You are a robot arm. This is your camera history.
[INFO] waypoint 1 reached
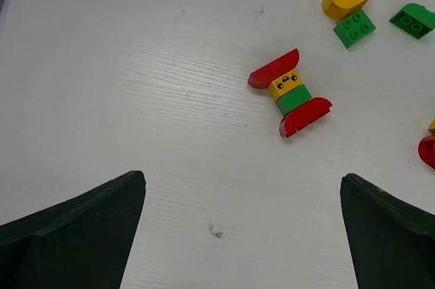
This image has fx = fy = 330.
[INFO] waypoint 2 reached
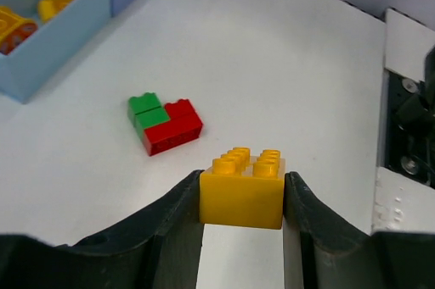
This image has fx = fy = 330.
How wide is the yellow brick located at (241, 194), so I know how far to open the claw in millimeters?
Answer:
30 mm
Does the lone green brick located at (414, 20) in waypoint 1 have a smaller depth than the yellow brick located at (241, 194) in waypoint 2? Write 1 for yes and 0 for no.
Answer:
0
